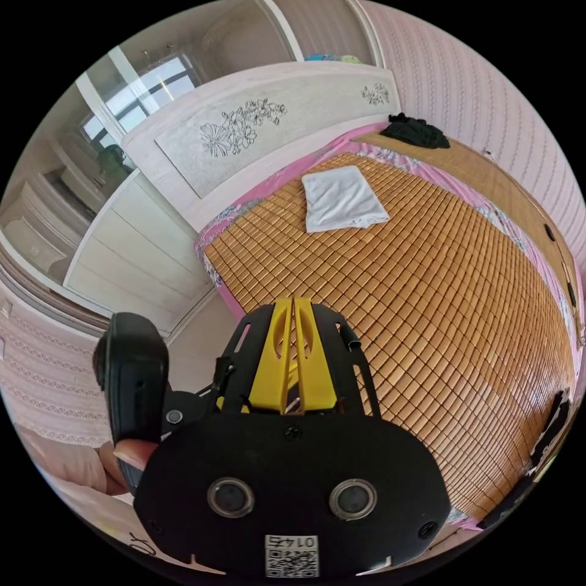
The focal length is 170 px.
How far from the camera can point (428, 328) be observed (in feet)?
1.052

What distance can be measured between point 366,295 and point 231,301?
379 millimetres

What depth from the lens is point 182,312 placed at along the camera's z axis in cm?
119.0

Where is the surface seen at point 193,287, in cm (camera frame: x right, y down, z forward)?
(-72.9, -7.8, 112.0)

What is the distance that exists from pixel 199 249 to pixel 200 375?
964 millimetres

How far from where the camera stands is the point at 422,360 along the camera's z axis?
29.9 centimetres

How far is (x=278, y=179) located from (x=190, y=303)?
3.478ft

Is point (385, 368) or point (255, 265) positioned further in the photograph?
point (255, 265)

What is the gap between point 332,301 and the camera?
1.331ft

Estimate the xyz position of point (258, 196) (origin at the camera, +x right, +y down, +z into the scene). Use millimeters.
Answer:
(-161, -455, 684)

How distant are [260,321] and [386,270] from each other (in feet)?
1.353

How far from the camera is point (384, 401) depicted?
0.949 feet

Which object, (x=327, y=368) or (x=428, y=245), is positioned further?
(x=428, y=245)

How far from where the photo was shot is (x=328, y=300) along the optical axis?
0.409 meters

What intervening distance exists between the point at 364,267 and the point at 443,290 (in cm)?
22.4

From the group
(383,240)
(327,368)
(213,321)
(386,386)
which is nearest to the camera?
(327,368)

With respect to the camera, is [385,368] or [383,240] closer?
[385,368]

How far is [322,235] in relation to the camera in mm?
499

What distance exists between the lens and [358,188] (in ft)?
1.724

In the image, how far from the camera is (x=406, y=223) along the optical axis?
43.9cm

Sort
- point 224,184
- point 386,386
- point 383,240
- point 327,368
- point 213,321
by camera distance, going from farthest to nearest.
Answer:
point 213,321, point 224,184, point 383,240, point 386,386, point 327,368

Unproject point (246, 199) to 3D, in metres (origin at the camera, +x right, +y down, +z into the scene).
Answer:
(-0.218, -0.451, 0.698)

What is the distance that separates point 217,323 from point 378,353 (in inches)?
47.00
